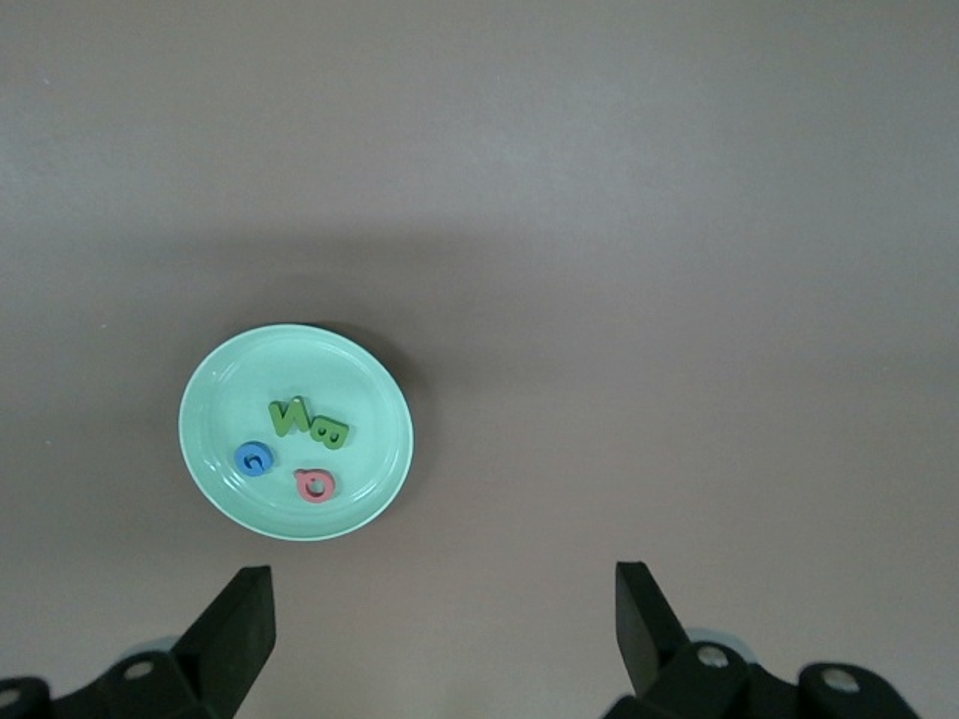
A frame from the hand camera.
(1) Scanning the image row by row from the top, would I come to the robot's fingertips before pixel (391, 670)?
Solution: yes
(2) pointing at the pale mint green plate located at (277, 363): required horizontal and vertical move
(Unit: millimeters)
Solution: left 162 and up 19
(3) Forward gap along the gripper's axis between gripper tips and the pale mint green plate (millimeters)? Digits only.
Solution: 341
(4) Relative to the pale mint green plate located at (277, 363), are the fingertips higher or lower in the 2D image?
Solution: lower
